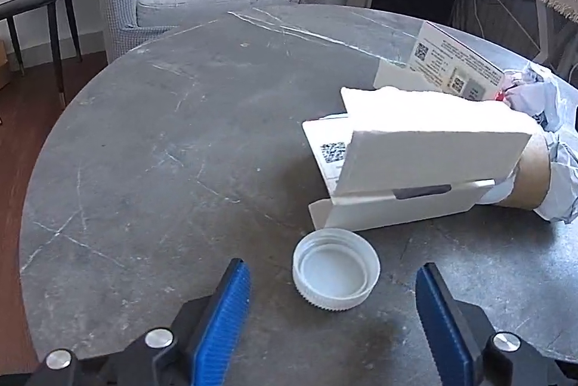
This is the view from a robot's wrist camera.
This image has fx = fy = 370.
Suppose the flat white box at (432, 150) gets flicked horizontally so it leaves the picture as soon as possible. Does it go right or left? right
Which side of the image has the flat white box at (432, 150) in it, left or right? right
